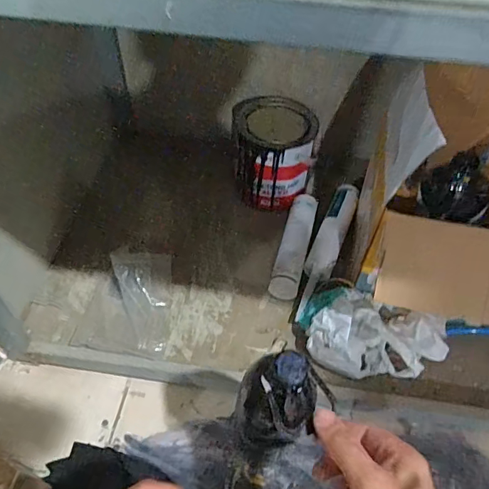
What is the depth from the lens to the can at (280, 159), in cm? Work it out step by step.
Edge pixels: (275, 95), (275, 210)
True span parallel to the image plane ≈ 22.0 cm
Apparent span = 210 - 95 = 115 px
Focal length ≈ 440 px
Distance = focal length · true span / apparent span = 440 · 22.0 / 115 = 84.2 cm
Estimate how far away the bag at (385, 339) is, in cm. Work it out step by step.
Edge pixels: (313, 316), (444, 360)
True span parallel to the image plane ≈ 20.6 cm
Apparent span = √((444 - 313)² + (360 - 316)²) = 138 px
Distance = focal length · true span / apparent span = 440 · 20.6 / 138 = 65.7 cm
